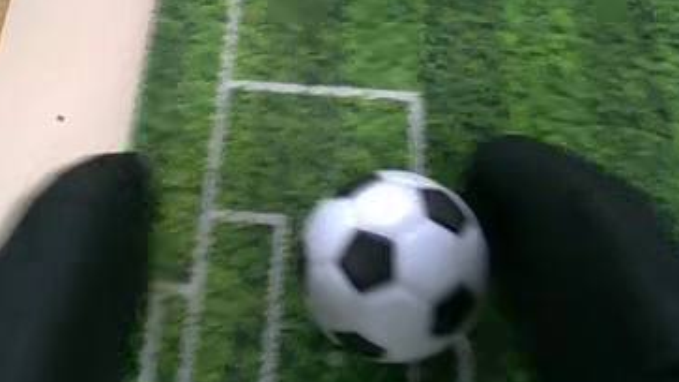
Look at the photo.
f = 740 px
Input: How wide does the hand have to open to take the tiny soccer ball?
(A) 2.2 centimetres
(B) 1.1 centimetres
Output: (A) 2.2 centimetres
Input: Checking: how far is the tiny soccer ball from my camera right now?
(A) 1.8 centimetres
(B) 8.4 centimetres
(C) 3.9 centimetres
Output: (B) 8.4 centimetres
